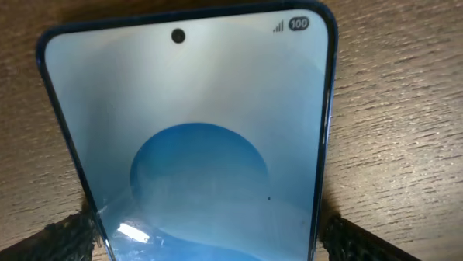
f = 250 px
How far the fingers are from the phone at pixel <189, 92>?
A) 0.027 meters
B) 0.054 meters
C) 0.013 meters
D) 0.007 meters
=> B
